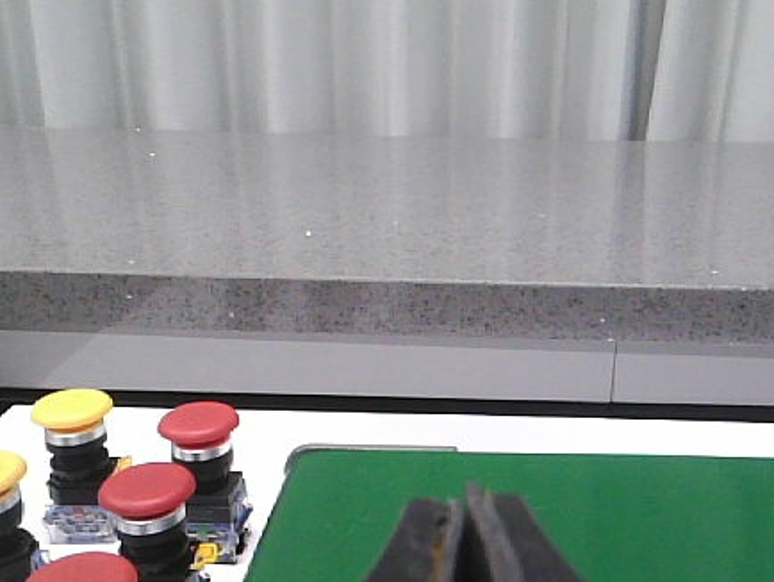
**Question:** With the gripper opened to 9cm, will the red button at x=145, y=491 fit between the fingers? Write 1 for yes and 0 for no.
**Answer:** 1

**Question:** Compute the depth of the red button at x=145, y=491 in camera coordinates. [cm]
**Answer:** The camera is 36.4cm from the red button at x=145, y=491.

